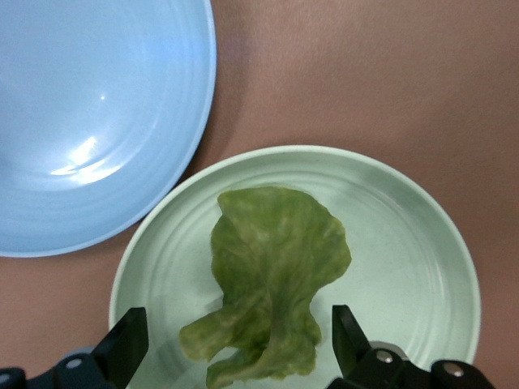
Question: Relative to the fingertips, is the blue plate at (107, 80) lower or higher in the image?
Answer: Higher.

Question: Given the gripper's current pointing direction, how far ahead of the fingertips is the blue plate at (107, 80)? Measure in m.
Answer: 0.013 metres.

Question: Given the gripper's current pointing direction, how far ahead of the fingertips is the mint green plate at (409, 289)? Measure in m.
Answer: 0.018 metres.

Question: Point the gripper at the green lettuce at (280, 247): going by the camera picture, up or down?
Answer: Up.

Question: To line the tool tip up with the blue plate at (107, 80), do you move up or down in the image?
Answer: Up.

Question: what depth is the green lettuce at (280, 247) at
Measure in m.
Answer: 0.151 metres.

